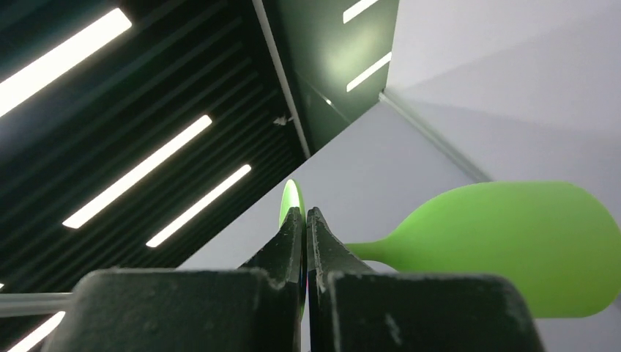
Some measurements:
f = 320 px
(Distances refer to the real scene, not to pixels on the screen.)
Operator: Judging from the image, how far is the spot at (105, 70) from the spot at (395, 306)? Tell me briefly.
Robot: Somewhere around 187 centimetres.
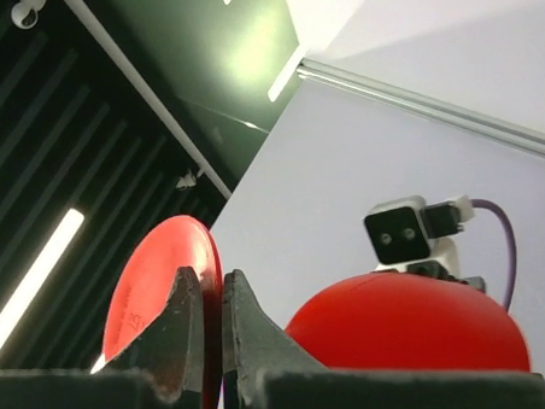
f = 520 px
Operator: Judging from the image, how far is the spot at (138, 338) from the spot at (224, 229)? Tell me briefly.
Robot: Somewhere around 99 centimetres.
